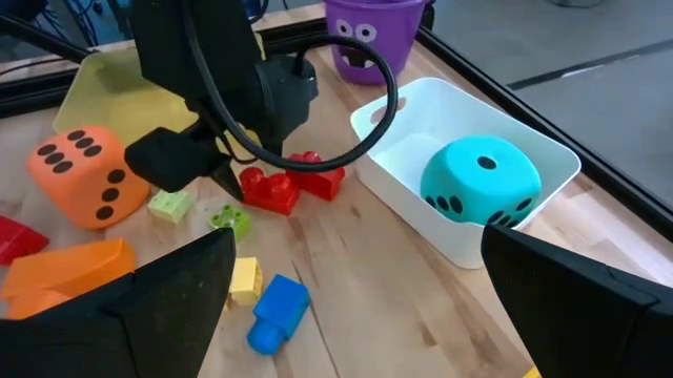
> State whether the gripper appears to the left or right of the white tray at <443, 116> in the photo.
left
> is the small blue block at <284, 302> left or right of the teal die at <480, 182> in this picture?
left
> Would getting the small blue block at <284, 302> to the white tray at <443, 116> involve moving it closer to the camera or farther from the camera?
farther
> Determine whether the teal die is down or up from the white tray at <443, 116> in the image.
down
